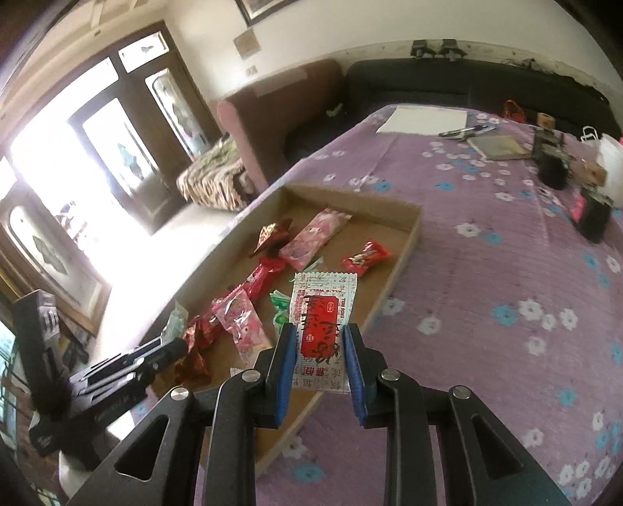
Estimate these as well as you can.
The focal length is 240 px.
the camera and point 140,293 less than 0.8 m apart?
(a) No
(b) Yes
(a)
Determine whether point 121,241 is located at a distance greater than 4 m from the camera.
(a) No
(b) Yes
(a)
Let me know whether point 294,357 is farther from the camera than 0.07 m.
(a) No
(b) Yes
(b)
